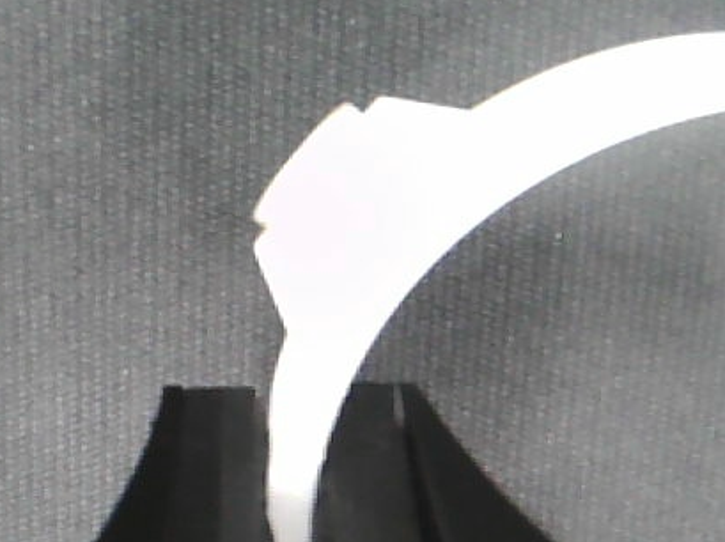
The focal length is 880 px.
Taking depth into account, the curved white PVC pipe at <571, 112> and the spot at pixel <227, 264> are 6.8 cm apart.
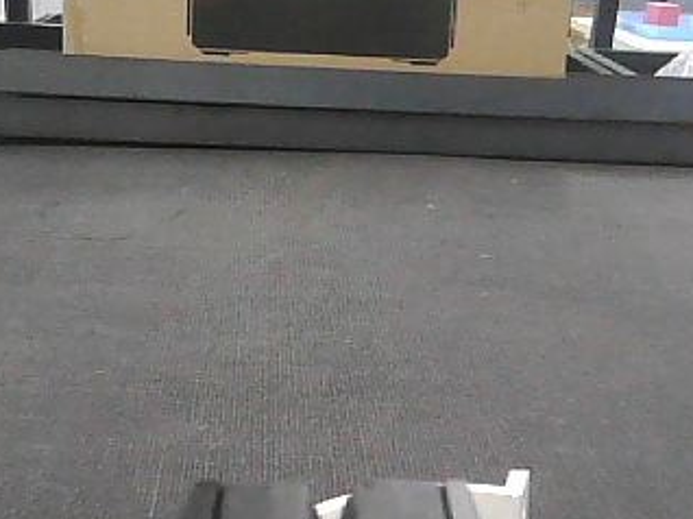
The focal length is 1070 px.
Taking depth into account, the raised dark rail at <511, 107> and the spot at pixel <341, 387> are 49.5 cm apart.
